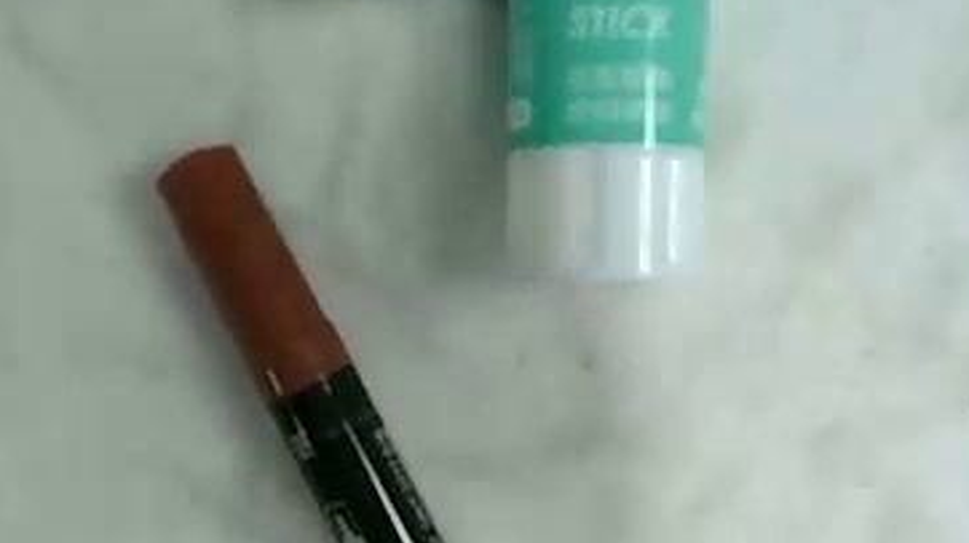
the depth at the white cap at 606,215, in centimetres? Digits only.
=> 11.7
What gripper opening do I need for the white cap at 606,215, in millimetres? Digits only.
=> 13
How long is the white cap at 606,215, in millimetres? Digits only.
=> 19
